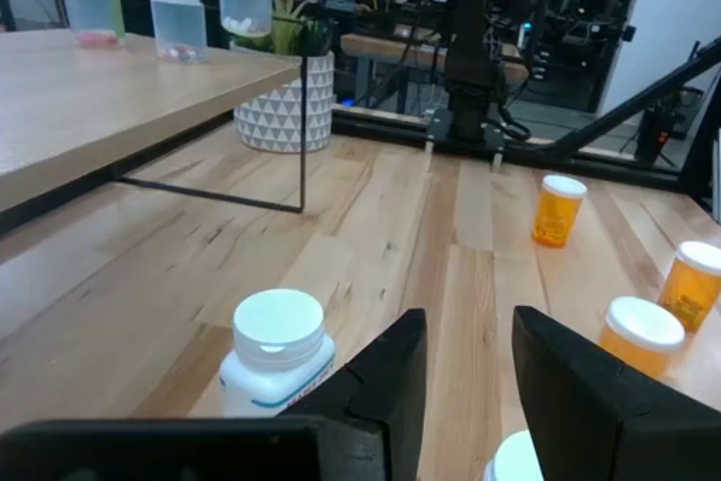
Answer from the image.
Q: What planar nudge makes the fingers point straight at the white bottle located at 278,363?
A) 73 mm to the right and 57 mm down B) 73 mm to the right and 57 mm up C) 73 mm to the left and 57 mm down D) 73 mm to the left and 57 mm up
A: C
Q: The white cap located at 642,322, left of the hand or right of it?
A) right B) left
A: A
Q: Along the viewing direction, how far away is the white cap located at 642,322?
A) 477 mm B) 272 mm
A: B
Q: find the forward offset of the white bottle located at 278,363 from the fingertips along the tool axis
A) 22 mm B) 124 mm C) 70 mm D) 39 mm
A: C
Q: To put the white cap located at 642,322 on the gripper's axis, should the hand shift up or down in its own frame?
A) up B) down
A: B
